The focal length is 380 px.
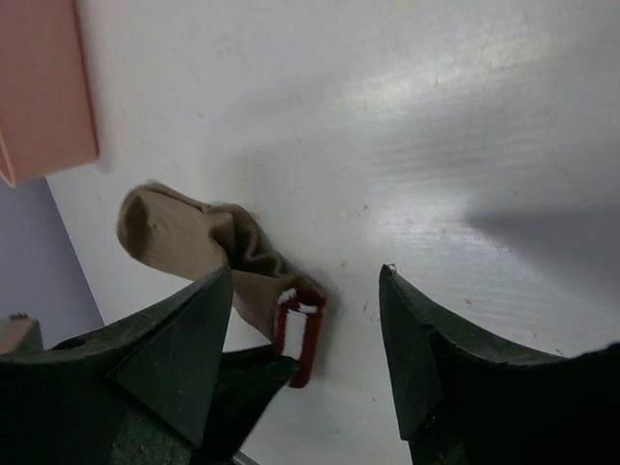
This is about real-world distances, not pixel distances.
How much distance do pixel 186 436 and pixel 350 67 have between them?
0.159 m

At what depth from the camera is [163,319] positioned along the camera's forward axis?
0.093m

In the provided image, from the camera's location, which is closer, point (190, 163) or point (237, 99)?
point (237, 99)

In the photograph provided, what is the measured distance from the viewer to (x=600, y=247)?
0.133 m

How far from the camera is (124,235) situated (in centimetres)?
35.8

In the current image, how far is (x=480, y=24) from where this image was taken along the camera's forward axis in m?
0.135

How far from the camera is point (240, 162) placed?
256 millimetres

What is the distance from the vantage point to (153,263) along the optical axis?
1.232 feet

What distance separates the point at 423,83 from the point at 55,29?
346 mm

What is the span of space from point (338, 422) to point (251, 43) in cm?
26.2

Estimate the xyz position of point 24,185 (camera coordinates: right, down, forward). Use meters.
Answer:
(-0.484, -0.074, 0.621)

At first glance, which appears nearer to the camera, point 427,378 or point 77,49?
point 427,378

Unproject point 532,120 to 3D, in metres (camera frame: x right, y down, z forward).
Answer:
(0.076, -0.039, 0.134)

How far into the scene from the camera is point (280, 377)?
0.253 meters

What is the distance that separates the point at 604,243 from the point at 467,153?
0.189 ft

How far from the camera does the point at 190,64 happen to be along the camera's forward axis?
0.257 meters

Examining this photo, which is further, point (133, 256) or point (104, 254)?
point (104, 254)
